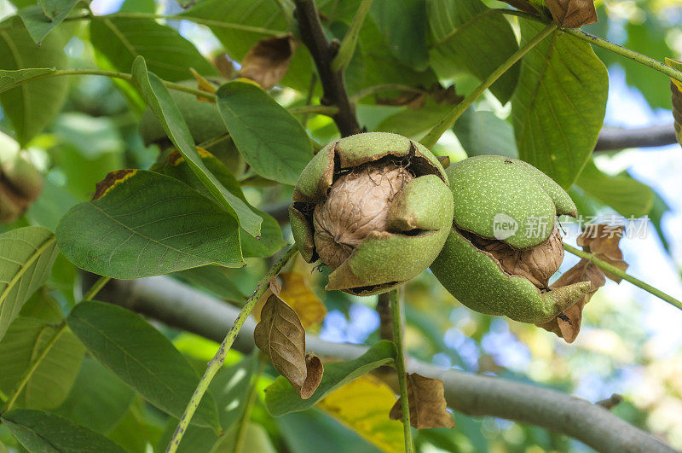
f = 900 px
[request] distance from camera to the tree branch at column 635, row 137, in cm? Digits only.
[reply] 45.1
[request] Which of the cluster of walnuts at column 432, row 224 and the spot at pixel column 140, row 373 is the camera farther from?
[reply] spot at pixel column 140, row 373
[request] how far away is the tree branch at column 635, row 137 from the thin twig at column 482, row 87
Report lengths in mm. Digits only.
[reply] 187
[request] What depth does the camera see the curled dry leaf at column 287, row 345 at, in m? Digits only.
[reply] 0.262
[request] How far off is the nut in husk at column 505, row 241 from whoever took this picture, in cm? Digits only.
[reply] 25.9
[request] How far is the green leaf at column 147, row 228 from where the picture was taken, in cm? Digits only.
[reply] 27.2
